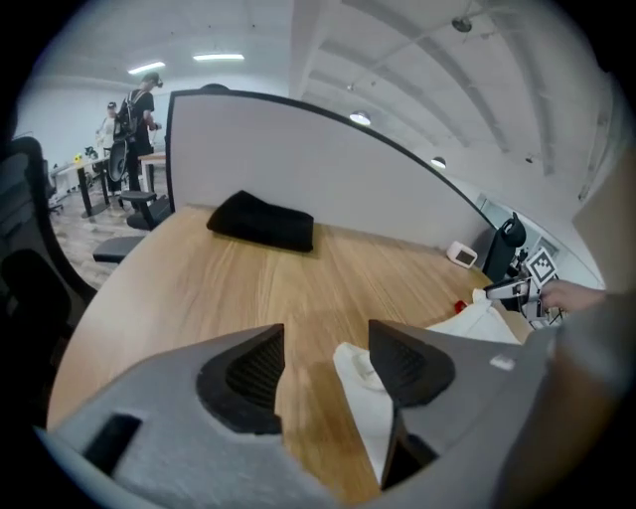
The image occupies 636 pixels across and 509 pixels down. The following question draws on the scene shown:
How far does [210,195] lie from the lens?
27.4cm

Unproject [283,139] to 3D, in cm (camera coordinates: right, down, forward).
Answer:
(-7.7, -21.8, 24.8)

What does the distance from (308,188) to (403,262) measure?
290 mm

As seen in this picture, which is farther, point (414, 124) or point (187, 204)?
point (414, 124)

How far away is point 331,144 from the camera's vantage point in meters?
0.27

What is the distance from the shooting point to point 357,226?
40.9 cm

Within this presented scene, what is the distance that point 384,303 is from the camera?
8.40 inches

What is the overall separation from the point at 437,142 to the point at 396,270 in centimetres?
689.0

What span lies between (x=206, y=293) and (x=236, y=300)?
3.5cm

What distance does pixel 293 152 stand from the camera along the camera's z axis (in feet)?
0.88

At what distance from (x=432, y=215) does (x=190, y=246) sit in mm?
646

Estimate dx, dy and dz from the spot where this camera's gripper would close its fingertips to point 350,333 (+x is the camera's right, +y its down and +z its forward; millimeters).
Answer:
(23, 40, 47)

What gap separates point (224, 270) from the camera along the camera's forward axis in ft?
0.56

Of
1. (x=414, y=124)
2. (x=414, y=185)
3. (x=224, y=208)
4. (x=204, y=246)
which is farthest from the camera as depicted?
(x=414, y=124)

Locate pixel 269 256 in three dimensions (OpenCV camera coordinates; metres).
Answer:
(-0.081, 0.008, 0.221)

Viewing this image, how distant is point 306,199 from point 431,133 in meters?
6.53

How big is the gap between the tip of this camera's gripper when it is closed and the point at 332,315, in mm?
65

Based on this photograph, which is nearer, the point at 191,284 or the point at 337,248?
the point at 191,284

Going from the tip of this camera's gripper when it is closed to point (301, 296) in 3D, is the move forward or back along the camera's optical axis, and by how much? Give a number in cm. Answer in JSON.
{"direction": "forward", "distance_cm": 7.0}

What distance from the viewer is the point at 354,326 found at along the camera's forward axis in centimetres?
16.6

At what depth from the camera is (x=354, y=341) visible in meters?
0.15

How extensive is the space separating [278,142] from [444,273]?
0.55 meters

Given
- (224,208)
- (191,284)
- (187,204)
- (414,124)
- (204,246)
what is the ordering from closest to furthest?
(191,284) → (204,246) → (224,208) → (187,204) → (414,124)

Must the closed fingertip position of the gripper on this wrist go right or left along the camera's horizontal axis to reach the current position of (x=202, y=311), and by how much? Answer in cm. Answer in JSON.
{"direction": "left", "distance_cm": 12.9}

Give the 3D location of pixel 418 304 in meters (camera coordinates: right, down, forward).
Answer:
(0.170, 0.095, 0.233)

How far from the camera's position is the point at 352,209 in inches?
14.71

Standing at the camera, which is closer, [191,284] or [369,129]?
[191,284]
